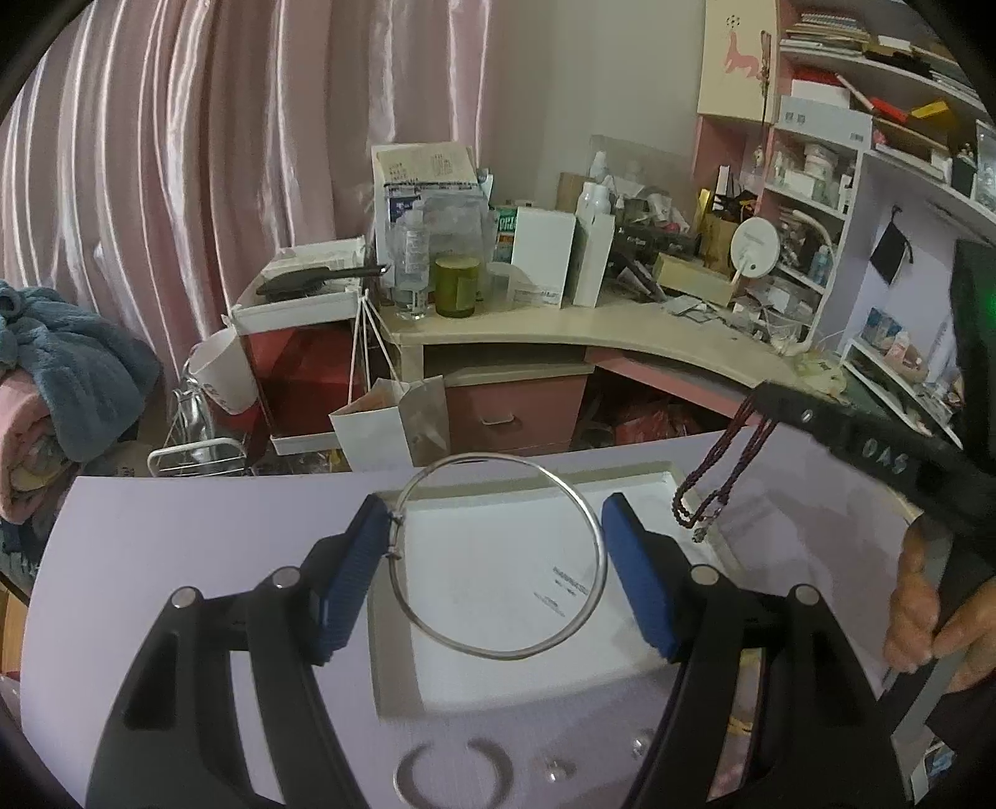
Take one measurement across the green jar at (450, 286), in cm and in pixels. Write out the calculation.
True span ≈ 7.1 cm
Opposite edges: (435, 286), (477, 286)
Span in pixels = 477 - 435 = 42 px
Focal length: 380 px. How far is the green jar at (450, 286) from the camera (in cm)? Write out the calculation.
Distance from the camera = focal length * true span / span in pixels = 380 * 7.1 / 42 = 64.2 cm
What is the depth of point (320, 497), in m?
0.326
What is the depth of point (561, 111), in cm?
75.4
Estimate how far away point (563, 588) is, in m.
0.278
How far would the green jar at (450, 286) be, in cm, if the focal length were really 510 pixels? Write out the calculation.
Distance from the camera = focal length * true span / span in pixels = 510 * 7.1 / 42 = 86.2 cm
